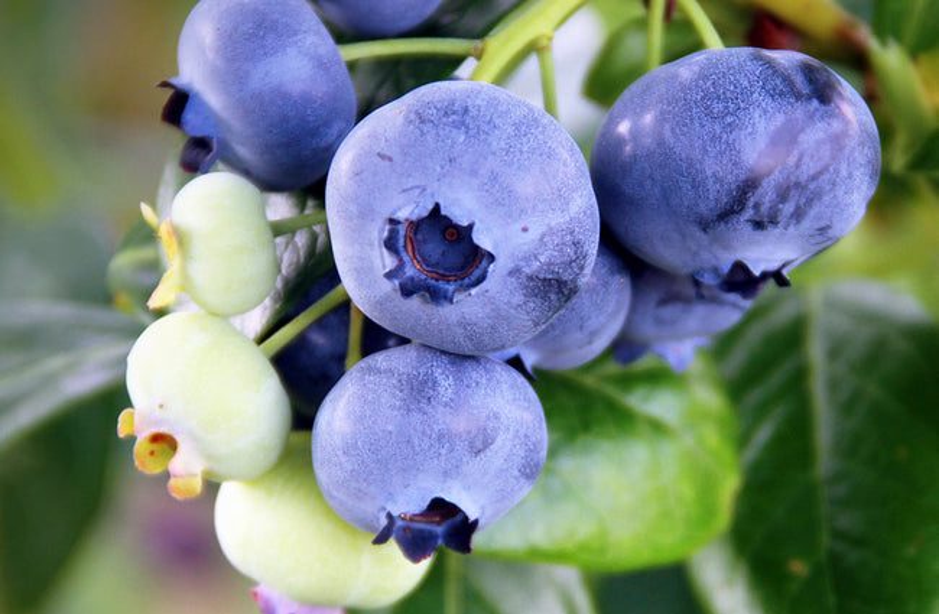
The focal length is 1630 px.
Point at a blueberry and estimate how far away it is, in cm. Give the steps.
Pixel: (736, 163)
Edges: (597, 187), (877, 140)
Apparent span = sqrt((877 - 597)^2 + (187 - 140)^2) = 284 px
Actual span ≈ 1.6 cm
Distance = focal length * actual span / apparent span = 1630 * 1.6 / 284 = 9.2 cm
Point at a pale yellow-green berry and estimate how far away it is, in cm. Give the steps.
Pixel: (306, 541)
Edges: (221, 487), (400, 597)
Apparent span = sqrt((400 - 221)^2 + (597 - 487)^2) = 210 px
Actual span ≈ 1.3 cm
Distance = focal length * actual span / apparent span = 1630 * 1.3 / 210 = 10.1 cm
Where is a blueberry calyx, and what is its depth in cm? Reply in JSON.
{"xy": [435, 256], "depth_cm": 8.7}
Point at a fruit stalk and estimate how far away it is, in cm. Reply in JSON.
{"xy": [410, 48], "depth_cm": 10.4}
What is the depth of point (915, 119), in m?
0.135
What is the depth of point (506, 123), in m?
0.087
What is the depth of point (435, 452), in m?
0.089
